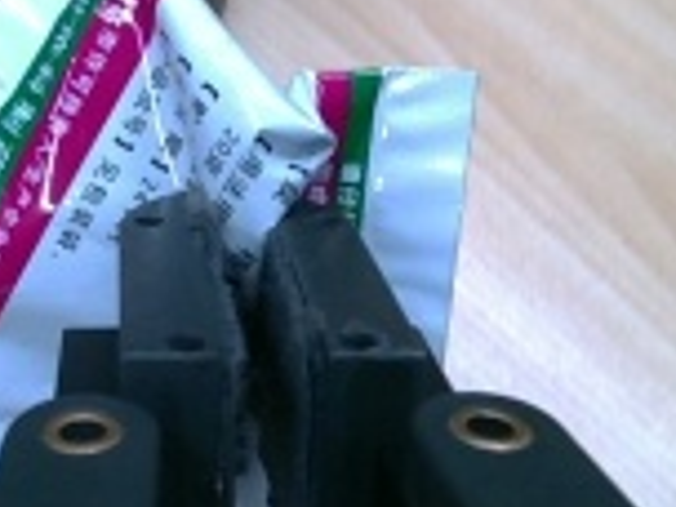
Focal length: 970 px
Q: Estimate the distance from the camera to the spot at (100, 482). (in cm) Digits only.
A: 6.2
Q: Work out whether the spot at (504, 331) or the spot at (344, 406) is the more distant one.
A: spot at (504, 331)
Q: Guess how far the spot at (424, 28) is from the lens. (in cm) Digits only.
A: 24.4
